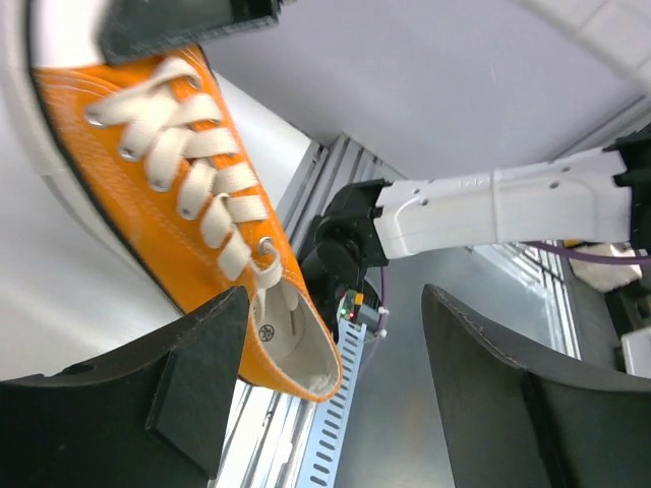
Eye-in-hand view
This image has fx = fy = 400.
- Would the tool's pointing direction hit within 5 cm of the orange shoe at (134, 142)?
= no
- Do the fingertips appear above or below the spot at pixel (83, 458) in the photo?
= above
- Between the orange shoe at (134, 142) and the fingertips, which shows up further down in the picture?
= the fingertips
